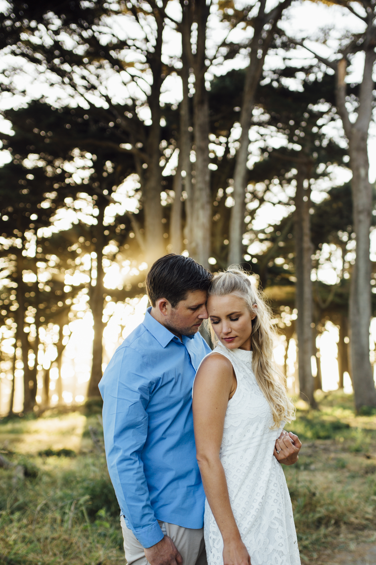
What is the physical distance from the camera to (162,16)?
436 inches

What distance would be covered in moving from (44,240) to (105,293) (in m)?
3.49

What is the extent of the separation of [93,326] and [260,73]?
36.3 ft

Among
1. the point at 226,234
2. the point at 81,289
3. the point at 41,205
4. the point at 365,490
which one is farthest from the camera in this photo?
the point at 81,289

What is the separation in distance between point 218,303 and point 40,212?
17.8 meters

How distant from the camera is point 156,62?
40.6ft

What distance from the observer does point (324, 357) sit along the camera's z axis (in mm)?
37622

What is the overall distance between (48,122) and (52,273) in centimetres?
1231

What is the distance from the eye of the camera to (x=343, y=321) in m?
26.5

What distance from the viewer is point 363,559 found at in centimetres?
400

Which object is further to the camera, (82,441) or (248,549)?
(82,441)

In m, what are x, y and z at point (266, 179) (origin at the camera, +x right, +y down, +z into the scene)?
(2.64, -3.45, 15.15)

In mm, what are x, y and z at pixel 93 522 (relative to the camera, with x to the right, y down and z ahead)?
(-950, 2421, 4506)

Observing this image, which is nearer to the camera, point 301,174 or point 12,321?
point 301,174

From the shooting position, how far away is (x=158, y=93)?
499 inches

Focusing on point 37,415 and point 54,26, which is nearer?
point 54,26

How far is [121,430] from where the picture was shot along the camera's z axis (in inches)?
71.1

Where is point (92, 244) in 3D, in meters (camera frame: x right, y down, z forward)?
(-3.90, -1.54, 18.80)

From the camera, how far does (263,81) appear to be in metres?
12.1

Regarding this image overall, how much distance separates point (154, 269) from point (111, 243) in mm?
17270

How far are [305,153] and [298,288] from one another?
4.56 m

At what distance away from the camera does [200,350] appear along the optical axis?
235 centimetres

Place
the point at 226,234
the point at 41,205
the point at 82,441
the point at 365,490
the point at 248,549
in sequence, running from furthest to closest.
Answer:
the point at 41,205 → the point at 226,234 → the point at 82,441 → the point at 365,490 → the point at 248,549
